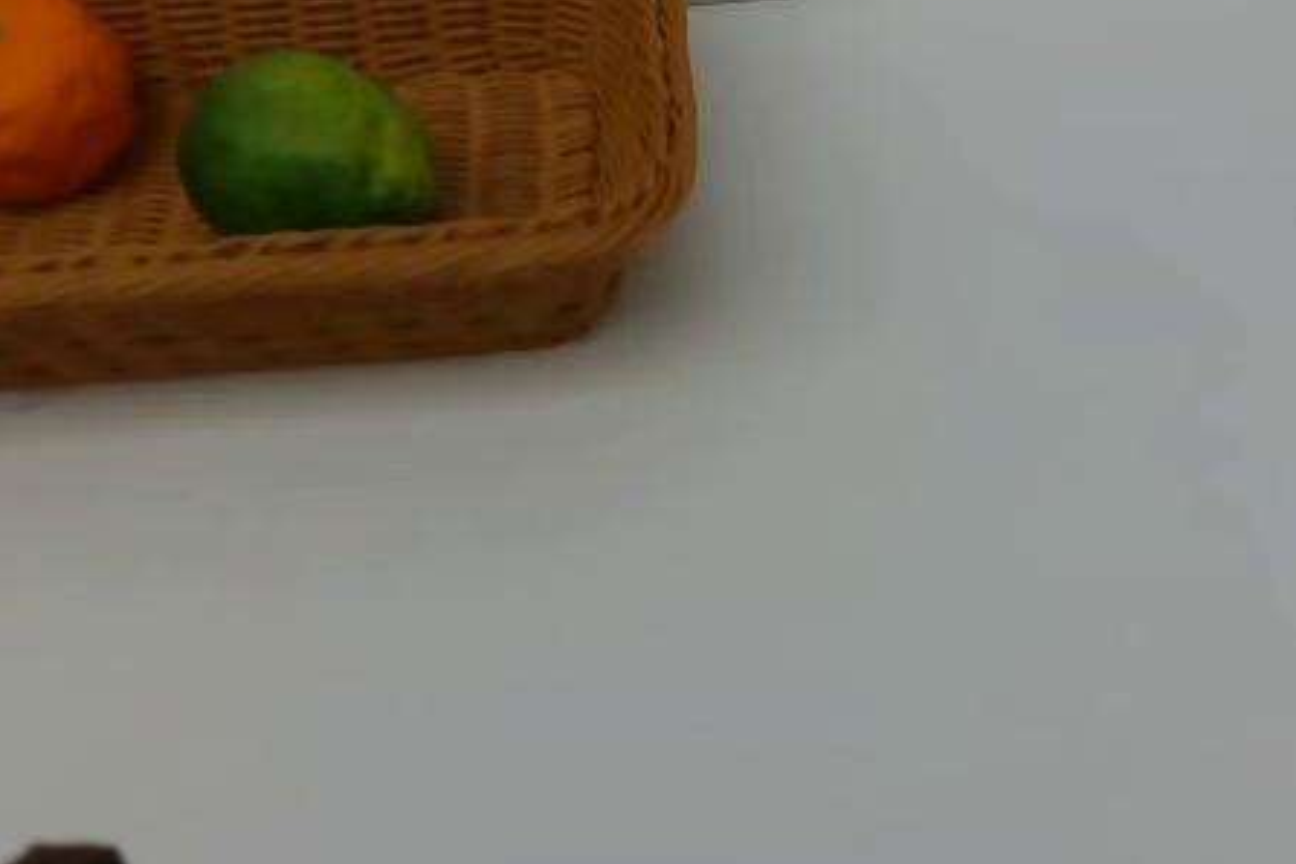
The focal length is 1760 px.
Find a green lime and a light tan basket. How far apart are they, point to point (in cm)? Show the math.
Green lime: at (300, 140), depth ≈ 54.8 cm
Light tan basket: at (630, 85), depth ≈ 60.0 cm
Offset across the image ≈ 10.4 cm
Depth offset = 60.0 − 54.8 = 5.2 cm
Total distance = √(offset across the image² + depth offset²) = √(10.4² + 5.2²) = 11.6 cm
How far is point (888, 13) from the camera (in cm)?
69.5
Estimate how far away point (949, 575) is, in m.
0.496
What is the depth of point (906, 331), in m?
0.567
